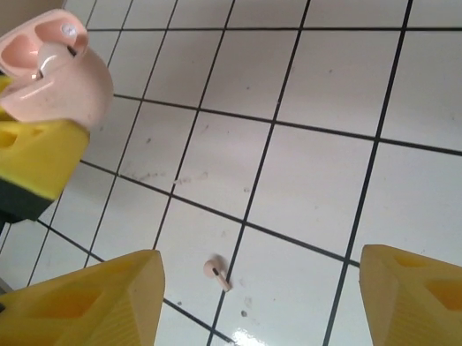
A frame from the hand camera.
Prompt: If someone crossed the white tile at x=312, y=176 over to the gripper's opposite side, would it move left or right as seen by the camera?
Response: left

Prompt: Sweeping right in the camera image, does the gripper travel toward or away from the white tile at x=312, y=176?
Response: toward

